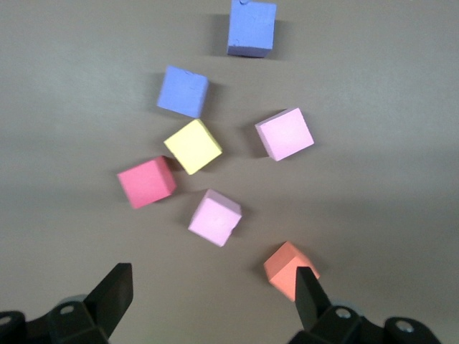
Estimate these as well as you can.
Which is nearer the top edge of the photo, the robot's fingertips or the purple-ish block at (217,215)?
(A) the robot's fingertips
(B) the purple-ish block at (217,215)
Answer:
(B) the purple-ish block at (217,215)
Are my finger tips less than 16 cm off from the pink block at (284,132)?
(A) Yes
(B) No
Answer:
(B) No
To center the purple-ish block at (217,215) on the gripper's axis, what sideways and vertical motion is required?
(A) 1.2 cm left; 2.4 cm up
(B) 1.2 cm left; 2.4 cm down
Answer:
(B) 1.2 cm left; 2.4 cm down
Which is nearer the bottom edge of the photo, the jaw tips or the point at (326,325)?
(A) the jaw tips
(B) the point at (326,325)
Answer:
(B) the point at (326,325)
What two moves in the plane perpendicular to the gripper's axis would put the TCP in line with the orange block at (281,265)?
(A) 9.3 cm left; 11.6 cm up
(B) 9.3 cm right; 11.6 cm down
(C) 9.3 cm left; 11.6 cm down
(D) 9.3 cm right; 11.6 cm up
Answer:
(B) 9.3 cm right; 11.6 cm down
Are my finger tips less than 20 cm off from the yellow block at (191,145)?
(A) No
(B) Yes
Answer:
(A) No
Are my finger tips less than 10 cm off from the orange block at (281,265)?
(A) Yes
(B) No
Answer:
(B) No
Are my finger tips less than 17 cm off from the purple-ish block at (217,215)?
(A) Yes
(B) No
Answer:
(B) No
